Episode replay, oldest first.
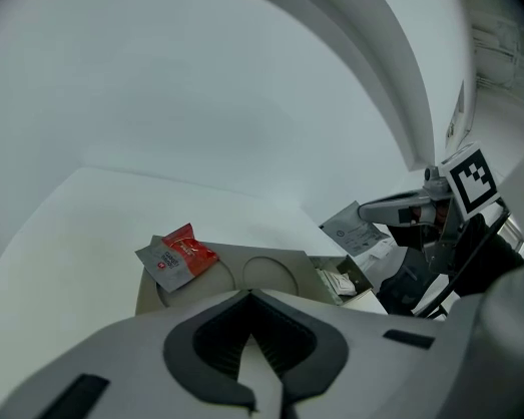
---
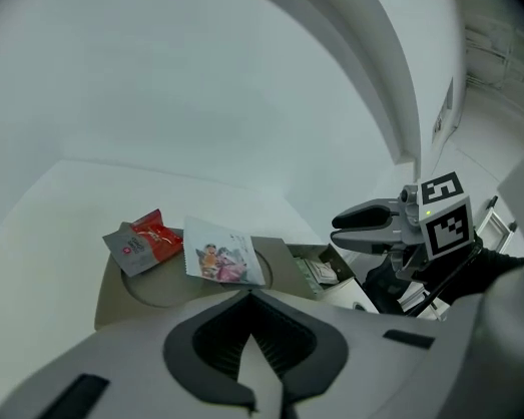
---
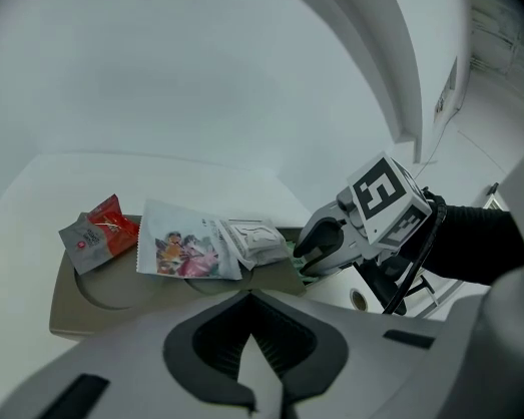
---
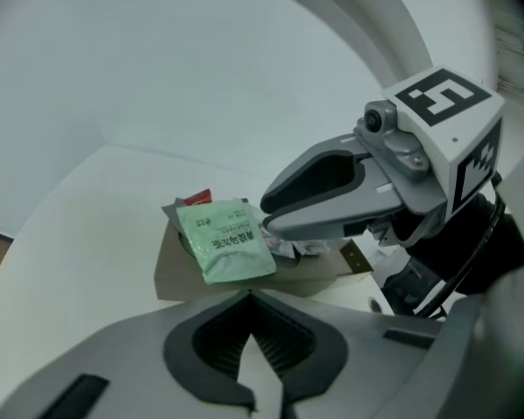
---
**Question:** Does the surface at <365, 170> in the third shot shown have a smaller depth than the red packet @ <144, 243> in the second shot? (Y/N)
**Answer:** N.

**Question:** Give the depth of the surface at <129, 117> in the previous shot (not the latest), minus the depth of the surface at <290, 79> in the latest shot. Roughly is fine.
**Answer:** -11 cm.

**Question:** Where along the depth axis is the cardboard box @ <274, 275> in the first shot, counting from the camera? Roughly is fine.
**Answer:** Approximately 19 cm.

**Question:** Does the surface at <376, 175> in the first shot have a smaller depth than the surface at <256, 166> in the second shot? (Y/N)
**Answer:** N.

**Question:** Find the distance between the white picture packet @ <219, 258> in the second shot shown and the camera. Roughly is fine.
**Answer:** Approximately 16 cm.

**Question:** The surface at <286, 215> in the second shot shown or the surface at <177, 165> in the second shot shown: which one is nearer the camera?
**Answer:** The surface at <177, 165> in the second shot shown.

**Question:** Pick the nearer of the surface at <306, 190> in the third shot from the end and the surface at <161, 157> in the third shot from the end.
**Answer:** The surface at <161, 157> in the third shot from the end.

